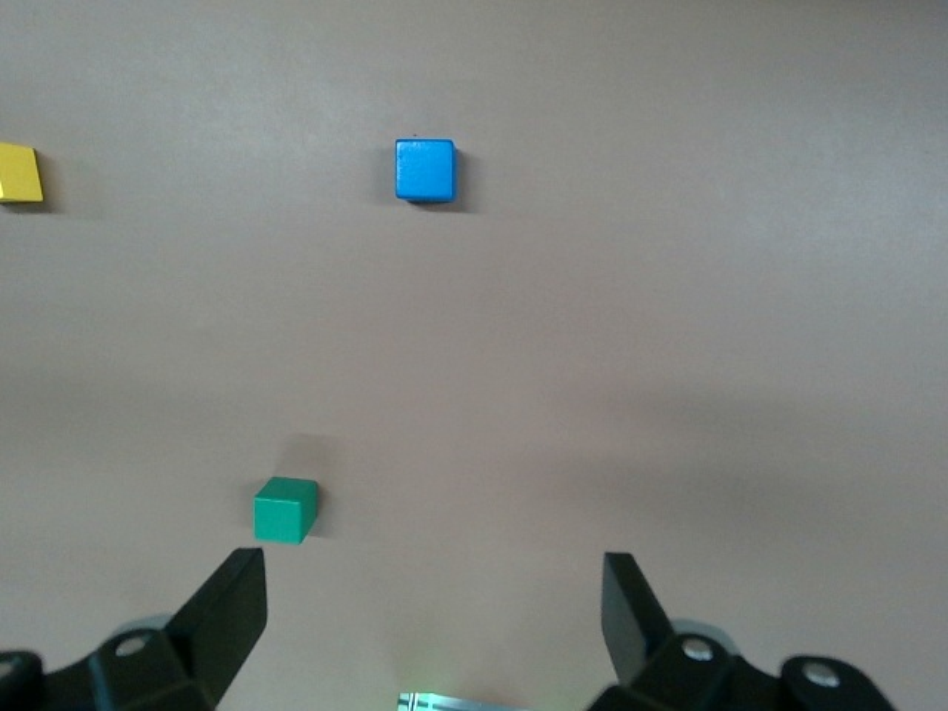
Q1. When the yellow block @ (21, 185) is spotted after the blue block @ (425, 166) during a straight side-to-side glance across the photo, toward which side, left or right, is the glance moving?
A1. left

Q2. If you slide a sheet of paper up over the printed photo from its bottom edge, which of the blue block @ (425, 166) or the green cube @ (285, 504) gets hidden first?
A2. the green cube

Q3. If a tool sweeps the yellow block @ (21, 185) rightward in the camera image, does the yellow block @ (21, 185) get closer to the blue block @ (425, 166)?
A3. yes

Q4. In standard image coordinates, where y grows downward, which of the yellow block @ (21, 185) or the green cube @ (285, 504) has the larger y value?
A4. the green cube

